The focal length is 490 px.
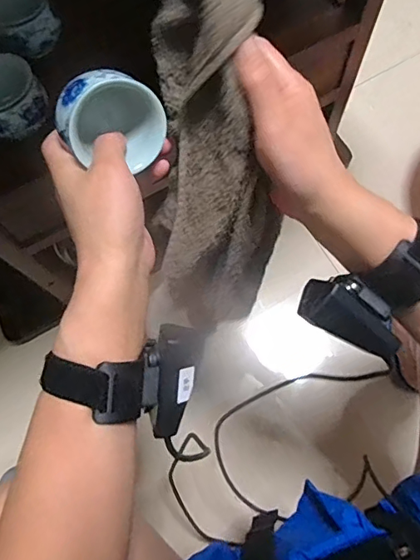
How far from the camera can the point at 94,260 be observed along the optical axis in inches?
11.76

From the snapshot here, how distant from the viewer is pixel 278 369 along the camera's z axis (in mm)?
926

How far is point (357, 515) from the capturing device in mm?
471

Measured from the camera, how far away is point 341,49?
568 mm

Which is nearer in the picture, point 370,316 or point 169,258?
point 370,316

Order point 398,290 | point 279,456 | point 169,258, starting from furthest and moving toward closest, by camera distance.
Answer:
point 279,456, point 169,258, point 398,290

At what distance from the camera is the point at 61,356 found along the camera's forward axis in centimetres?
30.2

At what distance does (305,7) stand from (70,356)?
0.491 metres

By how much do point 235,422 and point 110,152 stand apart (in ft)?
1.869

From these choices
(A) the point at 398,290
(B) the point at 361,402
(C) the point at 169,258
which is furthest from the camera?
(B) the point at 361,402

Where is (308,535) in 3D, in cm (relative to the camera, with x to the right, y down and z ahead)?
(8.9, 22.5, 48.0)

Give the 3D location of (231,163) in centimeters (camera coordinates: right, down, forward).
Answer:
(1.5, -7.8, 32.0)

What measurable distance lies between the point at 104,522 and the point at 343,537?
24.9cm

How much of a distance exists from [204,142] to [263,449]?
22.33 inches

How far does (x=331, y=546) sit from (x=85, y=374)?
288 mm

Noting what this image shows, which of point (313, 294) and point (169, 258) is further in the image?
point (169, 258)

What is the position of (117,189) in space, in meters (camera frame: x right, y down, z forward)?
(-0.058, -0.057, 0.301)

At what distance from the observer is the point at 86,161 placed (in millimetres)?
315

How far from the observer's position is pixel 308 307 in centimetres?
33.9

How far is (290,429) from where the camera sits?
30.93 inches

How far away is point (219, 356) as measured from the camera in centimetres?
92.4

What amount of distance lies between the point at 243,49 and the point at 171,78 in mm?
75
